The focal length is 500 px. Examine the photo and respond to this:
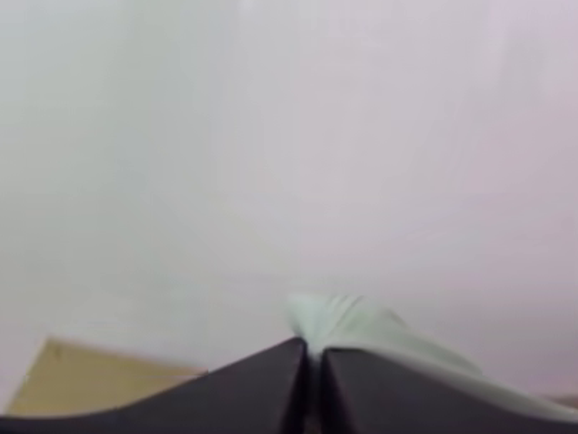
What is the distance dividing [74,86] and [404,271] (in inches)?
17.42

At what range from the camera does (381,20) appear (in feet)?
1.59

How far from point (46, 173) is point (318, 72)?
1.098 feet

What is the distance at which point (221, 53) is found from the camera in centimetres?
49.5

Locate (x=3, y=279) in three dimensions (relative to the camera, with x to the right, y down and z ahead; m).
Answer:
(-0.383, 0.082, 0.578)

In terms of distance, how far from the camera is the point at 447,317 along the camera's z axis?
609mm

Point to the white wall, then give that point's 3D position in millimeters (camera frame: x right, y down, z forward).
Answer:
(515, 114), at (261, -119, 520)

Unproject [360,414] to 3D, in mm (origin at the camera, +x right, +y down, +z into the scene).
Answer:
(8, 24, 56)

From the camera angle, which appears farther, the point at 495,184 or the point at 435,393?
the point at 495,184

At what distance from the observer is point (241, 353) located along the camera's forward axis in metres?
0.62

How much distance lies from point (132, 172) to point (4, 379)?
0.41 metres

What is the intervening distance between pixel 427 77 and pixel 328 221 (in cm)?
19.6

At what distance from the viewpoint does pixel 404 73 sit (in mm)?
504

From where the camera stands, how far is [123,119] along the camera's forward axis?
51.6cm

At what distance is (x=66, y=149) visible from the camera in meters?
0.52

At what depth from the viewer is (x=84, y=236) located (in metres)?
0.56

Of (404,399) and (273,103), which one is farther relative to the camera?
(273,103)

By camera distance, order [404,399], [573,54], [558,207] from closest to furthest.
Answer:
[404,399] < [573,54] < [558,207]
